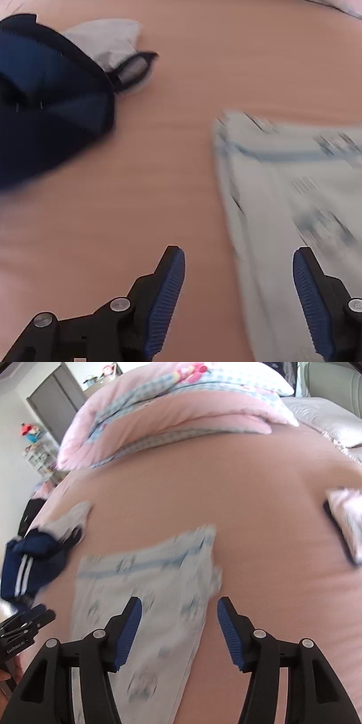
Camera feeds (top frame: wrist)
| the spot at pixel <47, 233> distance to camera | 0.18 meters |
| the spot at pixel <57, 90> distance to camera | 0.22 meters |
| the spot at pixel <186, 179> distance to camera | 0.21 meters |
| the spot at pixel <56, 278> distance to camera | 0.16 meters |
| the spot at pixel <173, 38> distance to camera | 0.34 meters |
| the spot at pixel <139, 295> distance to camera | 0.09 meters |
